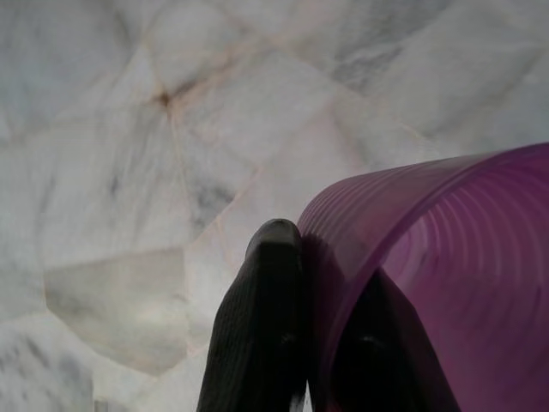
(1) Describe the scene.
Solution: A black gripper is at the rim of a translucent purple ribbed cup, with one finger outside it and another inside. Behind them is a pale, marble-like surface with grey patches and brownish veins.
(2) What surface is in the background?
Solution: Pale marble-like stone
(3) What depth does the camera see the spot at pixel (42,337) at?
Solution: ~81.7 cm
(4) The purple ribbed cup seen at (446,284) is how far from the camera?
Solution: ~13.0 cm
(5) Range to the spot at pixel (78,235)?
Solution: ~80.4 cm
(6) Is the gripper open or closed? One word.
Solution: Closed
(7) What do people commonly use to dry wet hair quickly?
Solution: A hair dryer
